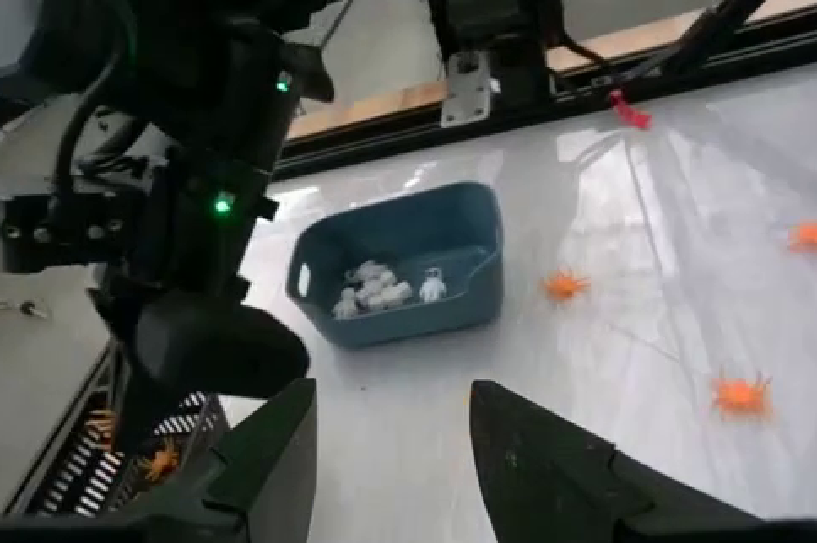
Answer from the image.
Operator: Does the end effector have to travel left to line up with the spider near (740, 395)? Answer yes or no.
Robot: No
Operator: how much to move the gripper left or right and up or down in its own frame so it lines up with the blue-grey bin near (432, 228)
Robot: Right by 0.058 m; down by 0.033 m
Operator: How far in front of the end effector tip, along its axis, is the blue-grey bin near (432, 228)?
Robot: About 0.334 m
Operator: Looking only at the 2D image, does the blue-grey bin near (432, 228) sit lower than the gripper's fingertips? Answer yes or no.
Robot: No
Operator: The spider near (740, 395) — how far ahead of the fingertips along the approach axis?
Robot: About 0.156 m
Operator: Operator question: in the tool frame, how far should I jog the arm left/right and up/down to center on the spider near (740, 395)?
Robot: Right by 0.196 m; down by 0.084 m
